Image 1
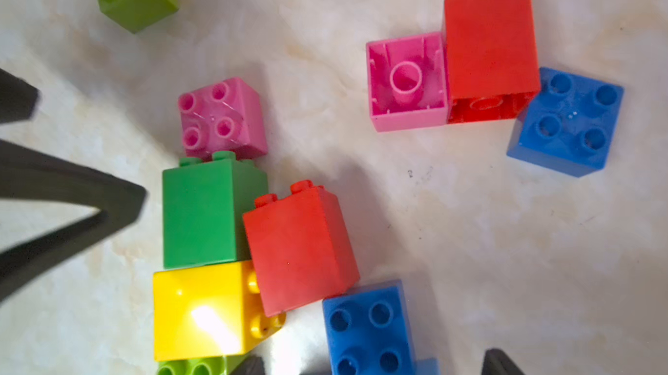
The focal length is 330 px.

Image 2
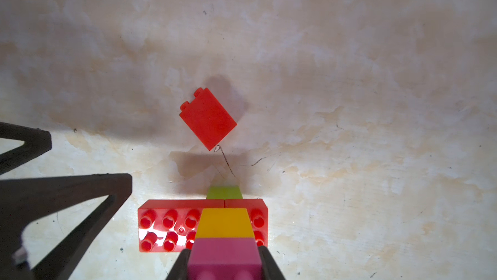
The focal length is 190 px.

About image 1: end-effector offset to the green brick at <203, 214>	left: 0.071 meters; up: 0.017 meters; forward: 0.054 meters
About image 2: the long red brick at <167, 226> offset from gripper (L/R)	left: 0.042 meters
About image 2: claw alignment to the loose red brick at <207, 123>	left: 0.016 meters; up: 0.039 meters
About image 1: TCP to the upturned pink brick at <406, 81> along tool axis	0.087 meters
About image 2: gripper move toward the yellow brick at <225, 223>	left: 0.001 meters; up: 0.005 meters; forward: 0.018 meters
